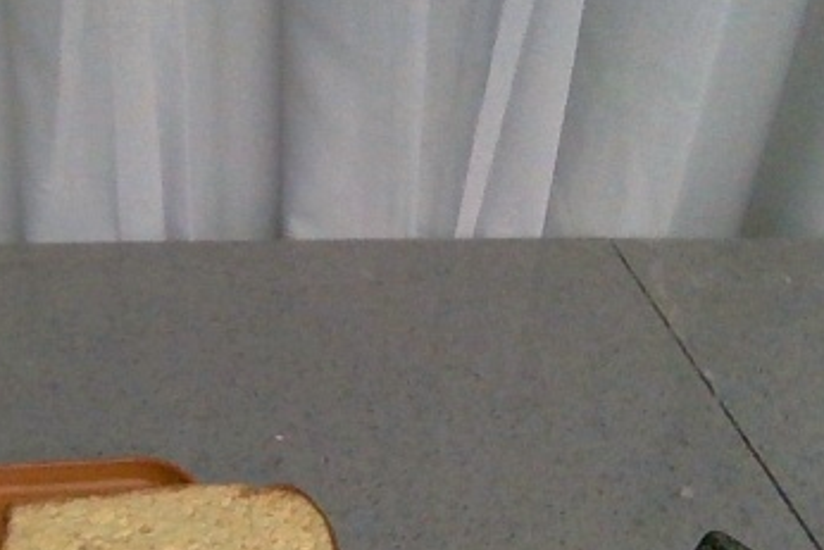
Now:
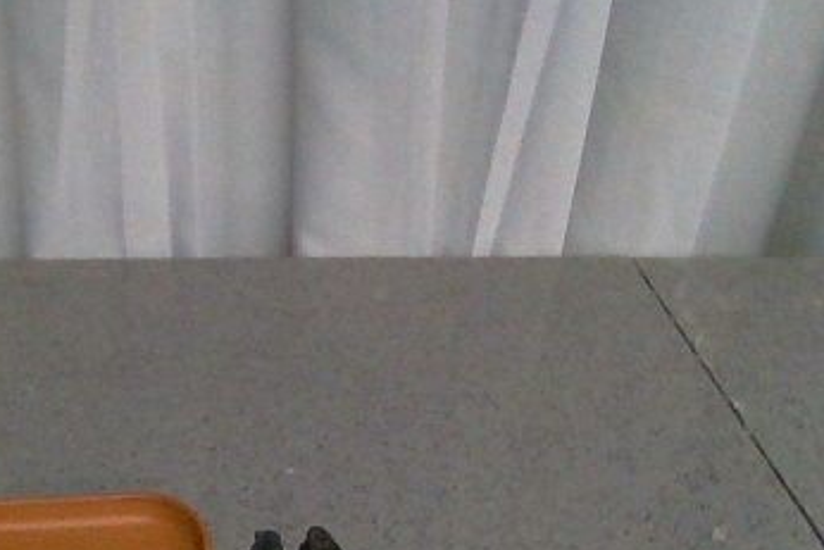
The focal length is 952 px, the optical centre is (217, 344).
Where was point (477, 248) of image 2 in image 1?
[460, 230]
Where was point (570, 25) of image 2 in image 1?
[546, 12]
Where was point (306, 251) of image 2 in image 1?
[294, 233]
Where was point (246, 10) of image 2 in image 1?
[235, 0]
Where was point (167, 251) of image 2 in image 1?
[161, 234]
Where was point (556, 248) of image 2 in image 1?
[536, 229]
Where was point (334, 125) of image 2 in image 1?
[321, 110]
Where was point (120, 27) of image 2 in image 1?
[114, 16]
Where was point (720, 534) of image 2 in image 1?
[688, 492]
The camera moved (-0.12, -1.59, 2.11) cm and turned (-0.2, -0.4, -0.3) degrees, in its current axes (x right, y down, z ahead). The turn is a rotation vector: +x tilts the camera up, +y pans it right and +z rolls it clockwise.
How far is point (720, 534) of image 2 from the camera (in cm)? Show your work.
In image 1: (688, 492)
Lens distortion: small
Without the rotation = (688, 492) rotated by (0.2, 0.4, 0.3) degrees = (695, 492)
Parallax in y = 492 - 534 = -42 px
Pixels from centre = 492 - 344 = 148 px
Depth = (focal length × move down - pixels from centre × move ahead) / parallax = (952 × (-1.59) - 148 × 2.11) / (-42) = (-1513.68 - 312.28) / (-42) = -1825.96 / (-42) = 43.5 cm
